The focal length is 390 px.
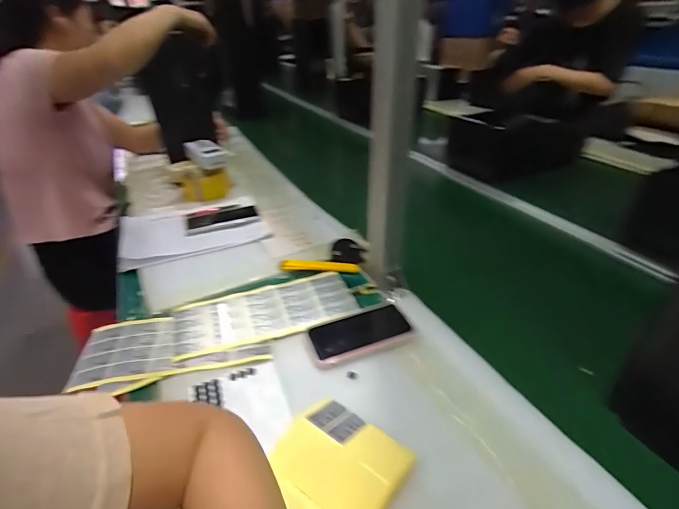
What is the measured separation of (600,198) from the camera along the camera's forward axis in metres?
1.14

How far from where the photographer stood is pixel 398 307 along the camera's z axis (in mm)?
583

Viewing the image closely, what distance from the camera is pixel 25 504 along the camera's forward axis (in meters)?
0.17

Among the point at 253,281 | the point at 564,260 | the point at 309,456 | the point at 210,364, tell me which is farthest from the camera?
the point at 564,260

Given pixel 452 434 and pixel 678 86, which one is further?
pixel 678 86

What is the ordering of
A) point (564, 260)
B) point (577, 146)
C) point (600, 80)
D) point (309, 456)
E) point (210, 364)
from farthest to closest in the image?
point (600, 80)
point (577, 146)
point (564, 260)
point (210, 364)
point (309, 456)

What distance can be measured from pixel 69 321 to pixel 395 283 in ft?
3.19

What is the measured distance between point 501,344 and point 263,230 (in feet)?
1.86

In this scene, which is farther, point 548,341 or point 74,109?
point 74,109

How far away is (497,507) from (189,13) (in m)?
1.08

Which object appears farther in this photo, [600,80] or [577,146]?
[600,80]

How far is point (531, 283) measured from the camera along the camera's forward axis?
809mm

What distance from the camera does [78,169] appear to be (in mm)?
1009

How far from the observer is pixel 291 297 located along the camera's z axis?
63.4cm

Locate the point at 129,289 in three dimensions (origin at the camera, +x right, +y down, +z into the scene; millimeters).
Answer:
(-374, 63, 677)

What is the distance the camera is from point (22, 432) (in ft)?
0.60

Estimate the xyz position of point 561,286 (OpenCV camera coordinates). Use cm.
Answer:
(44.0, 6.5, 80.0)

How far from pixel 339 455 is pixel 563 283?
0.62m

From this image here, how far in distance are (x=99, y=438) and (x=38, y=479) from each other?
0.04 m

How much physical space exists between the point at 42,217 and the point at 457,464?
1157 mm

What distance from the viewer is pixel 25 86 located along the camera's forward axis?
2.915 feet

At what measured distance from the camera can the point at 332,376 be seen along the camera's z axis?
1.612 ft

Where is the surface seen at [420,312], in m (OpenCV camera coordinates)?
(0.117, 0.085, 0.574)
